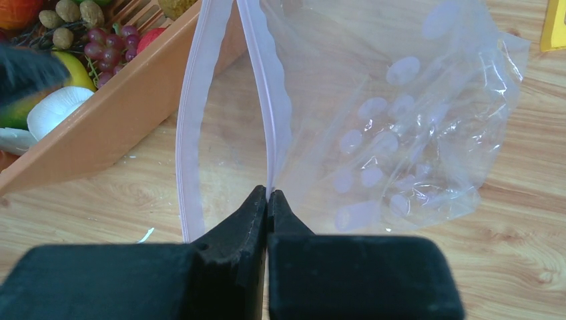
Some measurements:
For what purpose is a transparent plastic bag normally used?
Storing or carrying items.
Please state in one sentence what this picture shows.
A black gripper is holding the edge of a clear plastic bag above a wooden surface, beside a container of assorted produce.
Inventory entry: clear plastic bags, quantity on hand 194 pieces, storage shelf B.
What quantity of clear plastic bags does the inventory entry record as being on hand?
The inventory entry records 194 pieces on hand.
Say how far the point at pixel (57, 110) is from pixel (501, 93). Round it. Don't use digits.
Forty-nine centimetres.
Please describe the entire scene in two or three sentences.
A translucent plastic bag with pale round markings hangs from the dark jaws of a gripper. Beneath it is a light wood-grain surface, and at the upper left stands an orange-brown container holding grapes and other fruit-like items. Part of a yellow object is visible at the upper right corner.
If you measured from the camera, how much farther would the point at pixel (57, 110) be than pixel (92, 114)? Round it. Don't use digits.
Eight centimetres.
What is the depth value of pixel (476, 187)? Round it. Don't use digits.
Thirty-four centimetres.
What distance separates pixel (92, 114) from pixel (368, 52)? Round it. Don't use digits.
Thirty centimetres.
